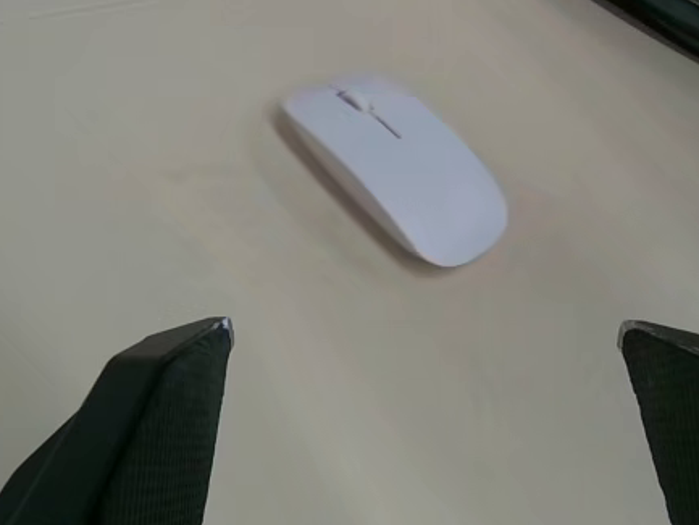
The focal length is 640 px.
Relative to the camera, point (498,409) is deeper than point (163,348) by 139 millimetres.
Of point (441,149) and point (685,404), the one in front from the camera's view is point (685,404).
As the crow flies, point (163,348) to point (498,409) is 164 millimetres.
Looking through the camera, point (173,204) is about 272 millimetres away.
